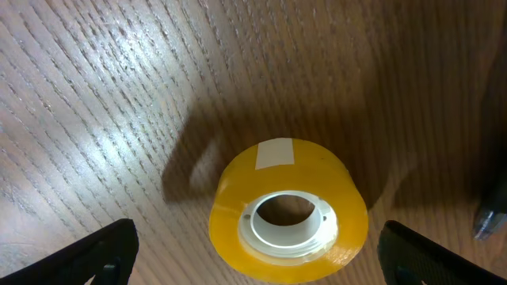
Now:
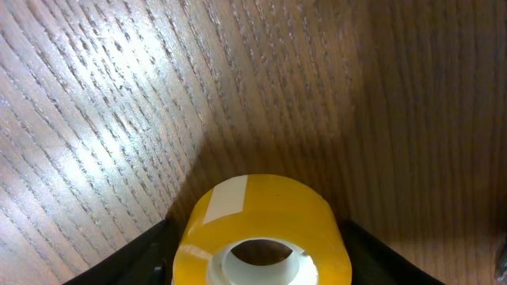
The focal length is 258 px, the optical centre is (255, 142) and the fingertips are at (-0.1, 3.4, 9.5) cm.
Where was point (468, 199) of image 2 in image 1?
[443, 163]
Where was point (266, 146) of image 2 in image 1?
[254, 117]
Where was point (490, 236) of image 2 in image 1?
[467, 198]
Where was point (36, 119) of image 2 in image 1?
[55, 99]
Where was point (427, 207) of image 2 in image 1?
[406, 171]
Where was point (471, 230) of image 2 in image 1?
[449, 193]
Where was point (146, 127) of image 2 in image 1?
[149, 102]
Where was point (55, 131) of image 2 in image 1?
[72, 109]
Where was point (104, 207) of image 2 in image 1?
[116, 177]
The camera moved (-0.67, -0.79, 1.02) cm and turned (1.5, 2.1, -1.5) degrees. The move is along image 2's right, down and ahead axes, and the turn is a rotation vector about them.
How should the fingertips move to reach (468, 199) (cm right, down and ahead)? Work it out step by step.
In image 1: (443, 163)
Lens distortion: small
Without the rotation = (443, 163) rotated by (-1.5, -2.1, 1.5) degrees = (429, 174)
Disparity in x = 429 − 468 = -39 px
Pixels from centre = 429 − 255 = 174 px
Depth = (focal length × move right − pixels from centre × move ahead) ÷ disparity = (258 × (-0.67) − 174 × 1.02) ÷ (-39) = (-172.86 − 177.48) ÷ (-39) = -350.34 ÷ (-39) = 9.0 cm
Right of the camera = (x − centre x) × depth ÷ focal length = (468 − 255) × 9.0 ÷ 258 = 7.4 cm
Down from the camera = (y − centre y) × depth ÷ focal length = (199 − 142) × 9.0 ÷ 258 = 2.0 cm
From the fingertips = (right, down, depth) − fingertips = (7.4, 2.0, 9.0) − (-0.1, 3.4, 9.5) = (7.5, -1.4, -0.5) cm
Between the fingers? no
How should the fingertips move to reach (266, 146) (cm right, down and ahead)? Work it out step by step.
In image 1: (254, 117)
Lens distortion: small
Without the rotation = (254, 117) rotated by (-1.5, -2.1, 1.5) degrees = (245, 124)
Disparity in y = 124 − 146 = -22 px
Pixels from centre = 124 − 142 = -18 px
Depth = (focal length × move down − pixels from centre × move ahead) ÷ disparity = (258 × (-0.79) − (-18) × 1.02) ÷ (-22) = (-203.82 − (-18.36)) ÷ (-22) = -185.46 ÷ (-22) = 8.4 cm
Right of the camera = (x − centre x) × depth ÷ focal length = (266 − 255) × 8.4 ÷ 258 = 0.4 cm
Down from the camera = (y − centre y) × depth ÷ focal length = (146 − 142) × 8.4 ÷ 258 = 0.1 cm
From the fingertips = (right, down, depth) − fingertips = (0.4, 0.1, 8.4) − (-0.1, 3.4, 9.5) = (0.5, -3.3, -1.1) cm
Between the fingers? no
